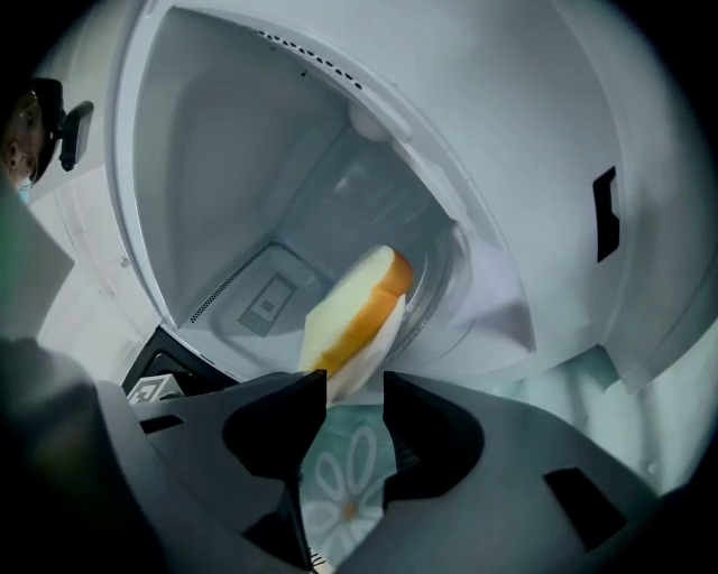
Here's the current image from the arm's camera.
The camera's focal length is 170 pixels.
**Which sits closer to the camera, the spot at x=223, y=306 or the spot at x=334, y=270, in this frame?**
the spot at x=223, y=306

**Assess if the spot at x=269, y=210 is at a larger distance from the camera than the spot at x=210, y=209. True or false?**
true

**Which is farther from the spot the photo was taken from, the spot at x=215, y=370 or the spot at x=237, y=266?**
the spot at x=237, y=266

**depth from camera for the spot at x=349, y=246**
around 31 centimeters

